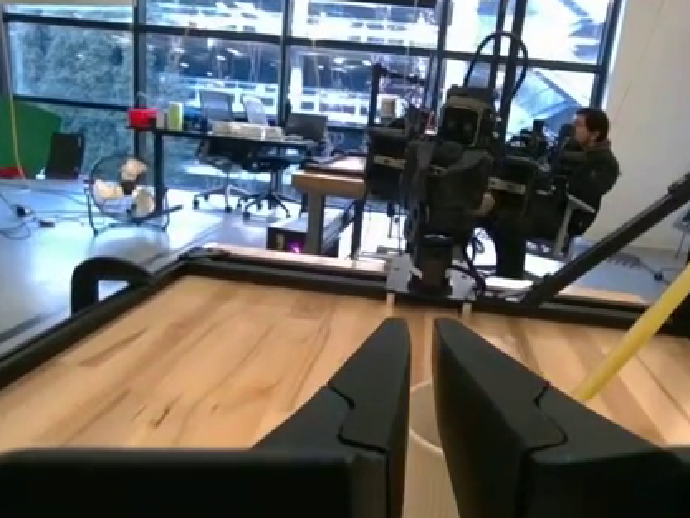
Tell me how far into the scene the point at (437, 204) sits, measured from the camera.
Around 595 mm.
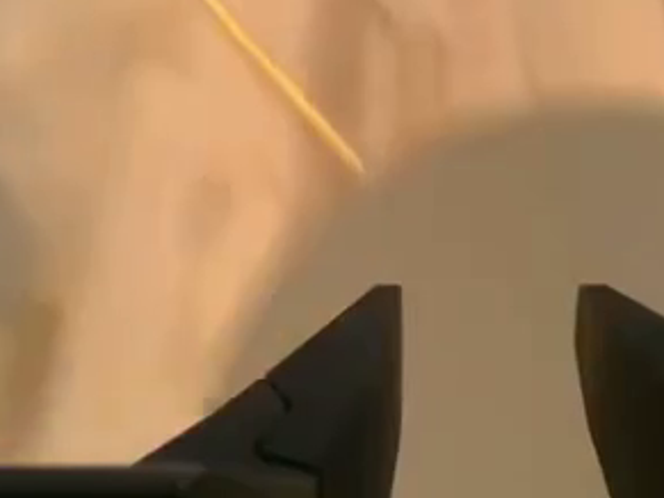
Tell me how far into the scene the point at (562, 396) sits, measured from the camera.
Around 306 mm.
